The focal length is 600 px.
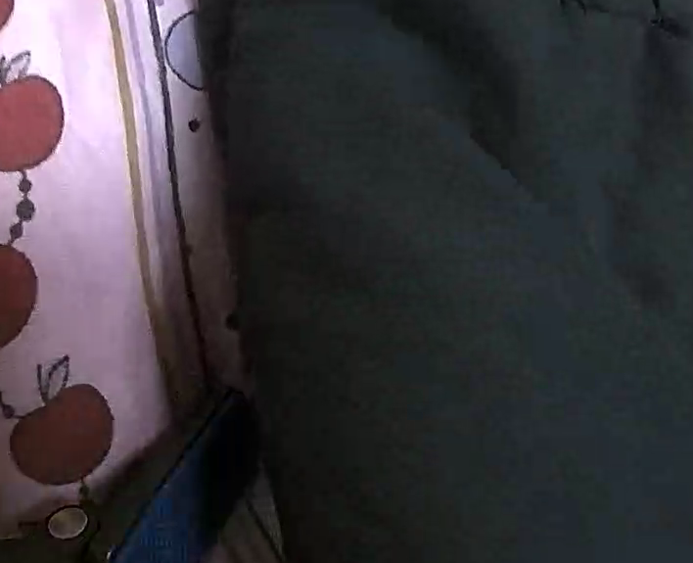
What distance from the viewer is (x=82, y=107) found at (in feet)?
0.351

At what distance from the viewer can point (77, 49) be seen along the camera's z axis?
0.358ft

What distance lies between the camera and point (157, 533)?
0.282 ft

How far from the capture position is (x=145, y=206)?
0.114 metres

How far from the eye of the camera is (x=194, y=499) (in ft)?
0.325

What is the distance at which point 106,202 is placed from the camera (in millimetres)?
107

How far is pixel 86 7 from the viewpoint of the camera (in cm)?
11.3

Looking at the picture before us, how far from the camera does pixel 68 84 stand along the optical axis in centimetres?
10.6
